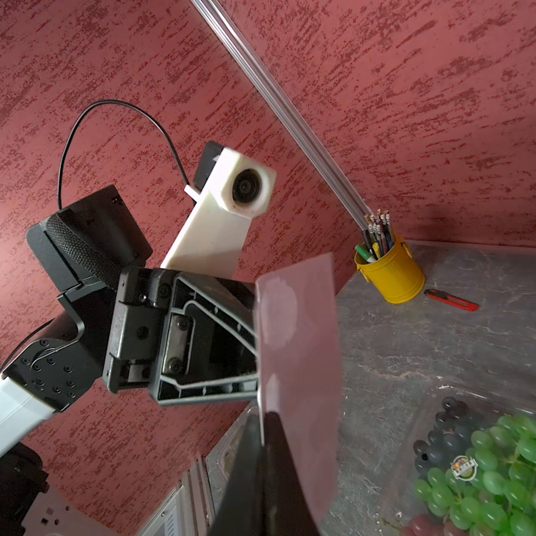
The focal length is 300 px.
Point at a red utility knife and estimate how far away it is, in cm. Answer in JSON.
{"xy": [433, 293], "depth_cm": 58.5}
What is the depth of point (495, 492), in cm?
28.0
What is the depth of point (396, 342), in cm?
57.7
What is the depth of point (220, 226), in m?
0.199
